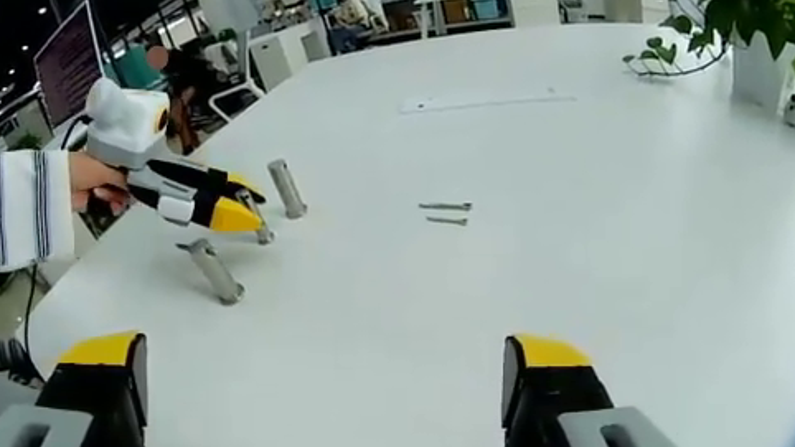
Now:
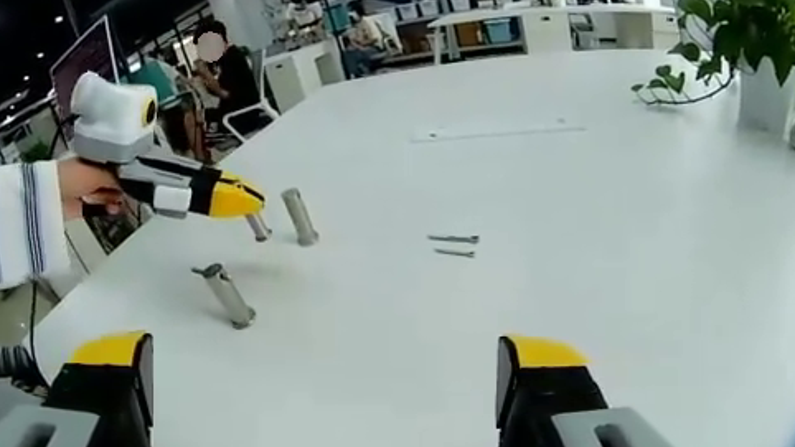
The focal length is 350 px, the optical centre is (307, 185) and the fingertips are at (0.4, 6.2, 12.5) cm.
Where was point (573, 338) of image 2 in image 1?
[567, 320]
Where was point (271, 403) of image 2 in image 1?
[262, 381]
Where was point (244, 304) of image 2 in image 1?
[232, 279]
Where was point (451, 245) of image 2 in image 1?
[443, 213]
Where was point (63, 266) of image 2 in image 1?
[67, 250]
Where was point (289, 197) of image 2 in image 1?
[275, 168]
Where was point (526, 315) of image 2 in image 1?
[520, 286]
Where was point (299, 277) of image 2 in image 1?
[288, 251]
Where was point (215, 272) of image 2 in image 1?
[200, 247]
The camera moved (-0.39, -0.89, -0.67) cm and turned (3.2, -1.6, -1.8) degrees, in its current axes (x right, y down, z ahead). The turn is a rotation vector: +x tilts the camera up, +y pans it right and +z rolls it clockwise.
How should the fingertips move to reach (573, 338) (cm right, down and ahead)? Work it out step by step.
In image 1: (567, 320)
Lens distortion: too large to triangulate
Depth by eye ≈ 16.9 cm
Right of the camera ≈ 18.1 cm
Down from the camera ≈ 10.5 cm
From the fingertips = (right, down, depth) - fingertips = (18.1, 10.5, 16.9) - (0.4, 6.2, 12.5) = (17.7, 4.3, 4.4) cm
Between the fingers? no
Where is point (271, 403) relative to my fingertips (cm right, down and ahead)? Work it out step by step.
In image 1: (262, 381)
Lens distortion: too large to triangulate
Depth by eye ≈ 21.6 cm
Right of the camera ≈ -2.6 cm
Down from the camera ≈ 15.7 cm
From the fingertips = (right, down, depth) - fingertips = (-2.6, 15.7, 21.6) - (0.4, 6.2, 12.5) = (-3.0, 9.5, 9.1) cm
Between the fingers? no
